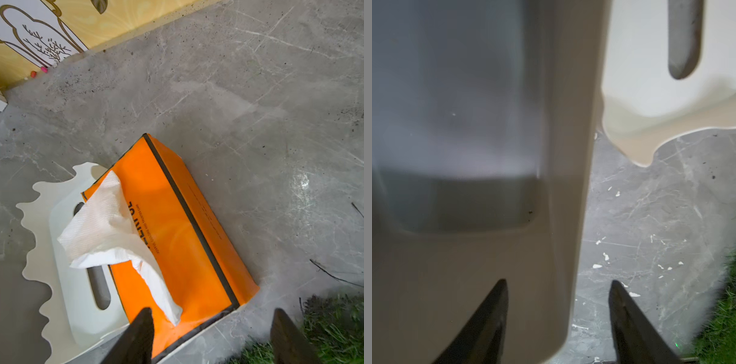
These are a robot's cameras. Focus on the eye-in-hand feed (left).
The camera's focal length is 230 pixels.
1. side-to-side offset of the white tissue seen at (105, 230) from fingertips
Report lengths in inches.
left 3.1 inches
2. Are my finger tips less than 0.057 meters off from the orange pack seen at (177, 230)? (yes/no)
no
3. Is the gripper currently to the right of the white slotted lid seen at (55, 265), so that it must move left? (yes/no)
yes
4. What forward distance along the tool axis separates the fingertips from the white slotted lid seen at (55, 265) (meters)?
0.180 meters
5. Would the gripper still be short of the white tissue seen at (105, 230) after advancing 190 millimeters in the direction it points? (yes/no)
no
